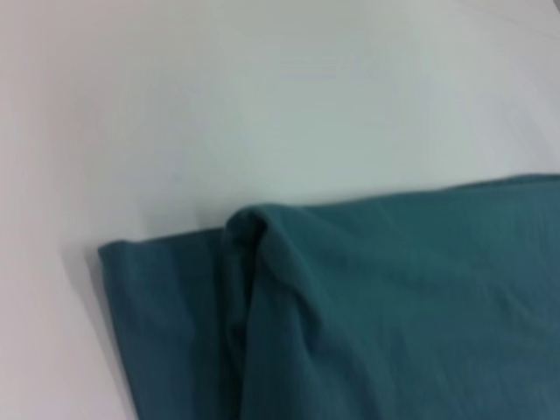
Between point [78, 124] and point [389, 30], the one more in the foreground is point [78, 124].
Of the two, point [56, 143] and point [213, 182], the farther is point [213, 182].
Point [482, 379] is at a depth of 0.33 metres.
The distance between the lens and point [519, 160] is 0.53 metres.
Seen from the camera, point [240, 320] lies at a depth of 0.25 metres.
The real-world distance between point [213, 182] and point [240, 320] is approximately 0.08 metres.
Point [519, 160] and point [482, 379] are 0.27 metres apart.
